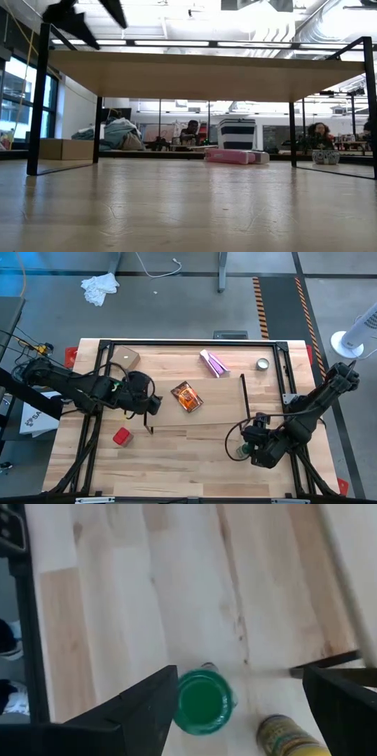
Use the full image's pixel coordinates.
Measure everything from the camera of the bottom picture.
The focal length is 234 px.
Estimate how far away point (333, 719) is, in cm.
8.2
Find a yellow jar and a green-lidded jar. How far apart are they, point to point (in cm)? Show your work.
Yellow jar: at (290, 739), depth: about 19.2 cm
Green-lidded jar: at (202, 701), depth: about 15.6 cm
Difference in the image plane: about 8.2 cm
Depth difference = 19.2 - 15.6 = 3.6 cm
Distance = sqrt(difference in the image plane^2 + depth difference^2) = sqrt(8.2^2 + 3.6^2) = 9.0 cm
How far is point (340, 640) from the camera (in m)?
0.272
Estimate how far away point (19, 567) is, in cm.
27.0
